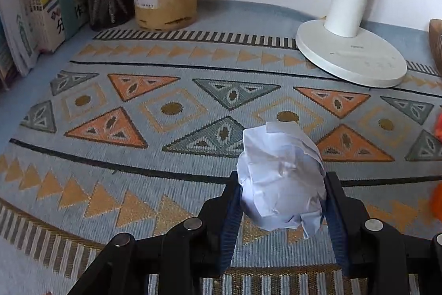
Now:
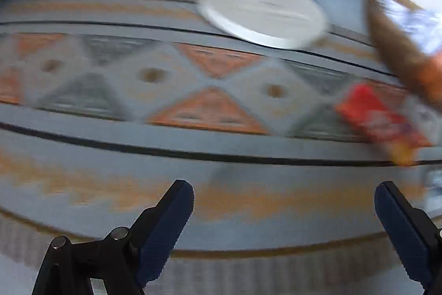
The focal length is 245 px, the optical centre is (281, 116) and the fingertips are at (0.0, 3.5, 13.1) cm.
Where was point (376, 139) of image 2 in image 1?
out of view
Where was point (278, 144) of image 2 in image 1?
[402, 168]
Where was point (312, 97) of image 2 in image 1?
[414, 127]
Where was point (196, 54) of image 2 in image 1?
[316, 97]
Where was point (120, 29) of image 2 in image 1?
[234, 74]
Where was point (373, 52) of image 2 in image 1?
[441, 81]
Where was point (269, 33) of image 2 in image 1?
[368, 75]
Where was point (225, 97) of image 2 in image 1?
[352, 133]
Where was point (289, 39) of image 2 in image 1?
[384, 78]
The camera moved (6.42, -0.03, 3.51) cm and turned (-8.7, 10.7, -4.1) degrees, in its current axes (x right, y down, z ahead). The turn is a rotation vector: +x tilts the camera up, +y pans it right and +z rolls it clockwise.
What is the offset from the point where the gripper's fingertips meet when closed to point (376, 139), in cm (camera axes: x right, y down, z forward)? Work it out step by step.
Same point in image 1: out of view, so can't triangulate
Depth ≈ 20.3 cm
Right of the camera ≈ 8.4 cm
Down from the camera ≈ 2.1 cm
Offset = (right, down, depth) − fingertips = (8.4, 2.1, 20.3) − (0.0, 3.5, 13.1) = (8.4, -1.4, 7.2) cm
If I closed now, would that point be between the fingertips? no
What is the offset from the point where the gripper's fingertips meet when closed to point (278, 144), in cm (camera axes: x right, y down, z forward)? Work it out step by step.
Same point in image 1: (402, 168)
Lens distortion: too large to triangulate
Depth ≈ 16.7 cm
Right of the camera = (x − centre x) × depth / focal length = (278 − 281) × 16.7 / 245 = -0.2 cm
Down from the camera = (y − centre y) × depth / focal length = (144 − 116) × 16.7 / 245 = 1.9 cm
Offset = (right, down, depth) − fingertips = (-0.2, 1.9, 16.7) − (0.0, 3.5, 13.1) = (-0.2, -1.6, 3.6) cm
If I closed now, would that point be between the fingertips? no
